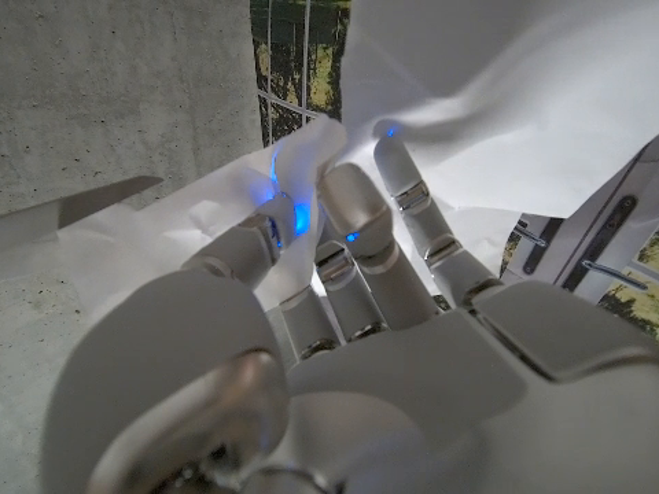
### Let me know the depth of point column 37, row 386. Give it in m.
Seen from the camera, point column 37, row 386 lies at a depth of 0.782 m.

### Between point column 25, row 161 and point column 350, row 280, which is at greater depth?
Of point column 25, row 161 and point column 350, row 280, the one with the larger depth is point column 25, row 161.

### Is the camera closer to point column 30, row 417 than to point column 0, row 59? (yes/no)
no

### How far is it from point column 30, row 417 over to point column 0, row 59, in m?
The 3D distance between point column 30, row 417 and point column 0, row 59 comes to 0.792 m.

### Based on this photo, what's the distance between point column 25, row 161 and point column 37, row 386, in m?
The real-world distance between point column 25, row 161 and point column 37, row 386 is approximately 0.538 m.

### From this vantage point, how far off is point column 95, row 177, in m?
Relative to the camera, point column 95, row 177 sits at a depth of 0.692 m.

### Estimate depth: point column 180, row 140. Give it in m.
The range from the camera to point column 180, row 140 is 0.783 m.

